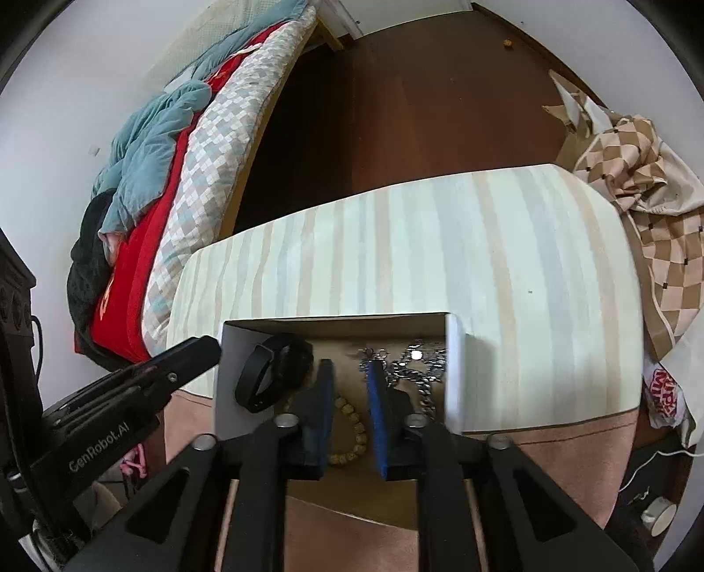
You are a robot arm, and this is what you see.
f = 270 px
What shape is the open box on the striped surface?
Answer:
The box is rectangular.
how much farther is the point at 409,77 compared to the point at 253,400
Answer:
~0.712 meters
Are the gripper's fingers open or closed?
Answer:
The gripper is open, with a gap between its two fingers.
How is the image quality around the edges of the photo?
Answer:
Curved by wide-angle lens distortion
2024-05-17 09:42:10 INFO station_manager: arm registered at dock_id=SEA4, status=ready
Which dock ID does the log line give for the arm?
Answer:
The log line gives the dock ID as SEA4.
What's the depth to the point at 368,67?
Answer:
~1.076 meters
